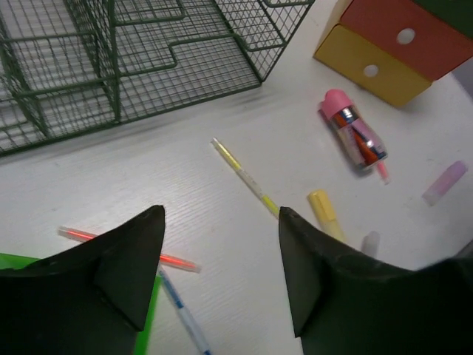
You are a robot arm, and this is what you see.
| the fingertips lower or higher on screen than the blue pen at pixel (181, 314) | Higher |
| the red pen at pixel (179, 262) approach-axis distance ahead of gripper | 0.050 meters |
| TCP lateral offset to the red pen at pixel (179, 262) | Left by 0.051 meters |
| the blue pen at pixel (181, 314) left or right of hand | Left |
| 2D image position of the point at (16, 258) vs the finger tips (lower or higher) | Lower |
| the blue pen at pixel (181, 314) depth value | 0.301 meters |
